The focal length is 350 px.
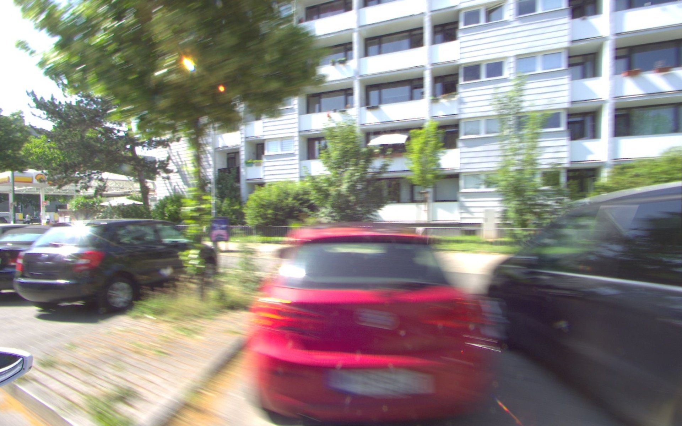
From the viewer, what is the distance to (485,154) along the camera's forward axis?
684 inches

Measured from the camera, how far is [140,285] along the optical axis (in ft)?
20.4

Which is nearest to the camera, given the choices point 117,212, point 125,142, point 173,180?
point 125,142

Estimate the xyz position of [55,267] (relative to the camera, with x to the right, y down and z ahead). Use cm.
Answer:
(-437, 70, 533)

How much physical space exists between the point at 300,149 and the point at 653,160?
54.1 ft

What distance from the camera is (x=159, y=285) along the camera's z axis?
21.8 ft

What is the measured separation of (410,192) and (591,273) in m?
18.0

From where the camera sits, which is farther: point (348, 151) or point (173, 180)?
point (173, 180)

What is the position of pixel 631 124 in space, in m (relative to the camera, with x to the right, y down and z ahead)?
(13.36, -4.21, 16.07)

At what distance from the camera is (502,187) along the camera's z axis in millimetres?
13916

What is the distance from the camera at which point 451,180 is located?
19.2 meters

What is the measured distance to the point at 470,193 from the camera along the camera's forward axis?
17.7 meters

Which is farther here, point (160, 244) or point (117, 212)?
point (117, 212)

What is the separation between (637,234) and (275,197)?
47.4ft

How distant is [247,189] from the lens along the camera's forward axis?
2290 centimetres

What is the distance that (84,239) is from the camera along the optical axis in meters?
5.77

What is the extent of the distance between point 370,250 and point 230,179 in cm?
2227

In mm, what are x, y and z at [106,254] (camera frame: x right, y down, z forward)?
(-3762, 533, 5576)

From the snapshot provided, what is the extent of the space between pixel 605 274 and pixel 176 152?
103 feet

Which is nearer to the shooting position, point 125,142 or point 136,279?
point 136,279

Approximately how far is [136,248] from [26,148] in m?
10.1

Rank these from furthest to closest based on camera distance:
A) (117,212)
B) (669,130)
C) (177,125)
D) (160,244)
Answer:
(117,212)
(669,130)
(160,244)
(177,125)

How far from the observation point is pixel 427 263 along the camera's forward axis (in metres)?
2.58
